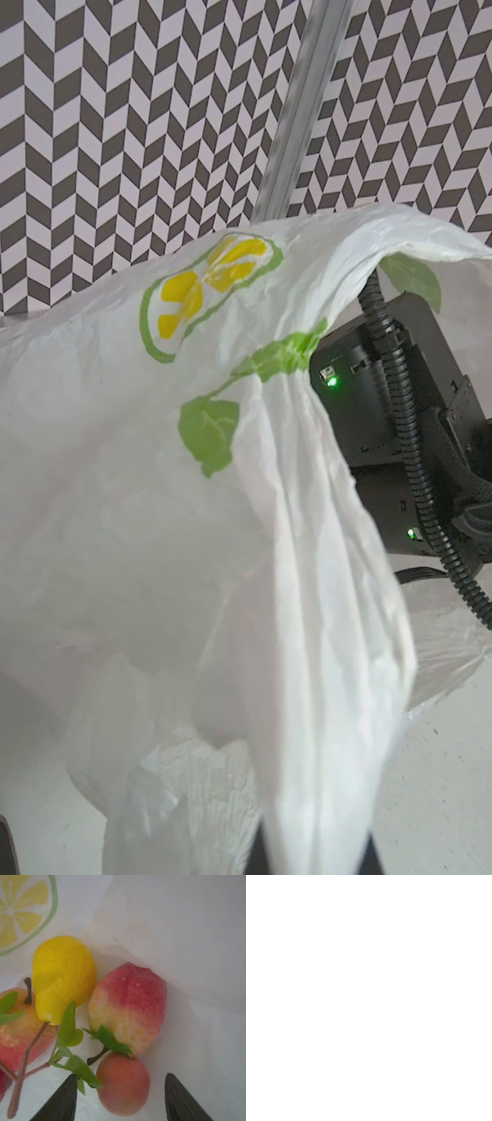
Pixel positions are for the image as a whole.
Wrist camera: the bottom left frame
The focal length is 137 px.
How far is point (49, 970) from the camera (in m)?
0.103
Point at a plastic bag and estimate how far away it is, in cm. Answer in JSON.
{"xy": [206, 939], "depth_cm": 12.9}
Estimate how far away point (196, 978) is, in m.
0.123
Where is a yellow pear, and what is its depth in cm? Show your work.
Pixel: (63, 977)
Edges: (58, 936), (68, 1006)
Apparent size = sqrt((68 - 58)**2 + (1006 - 936)**2) = 71 px
Real size ~ 5.4 cm
Distance = focal length * real size / apparent size = 137 * 5.4 / 71 = 10.4 cm
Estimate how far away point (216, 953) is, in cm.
12.4
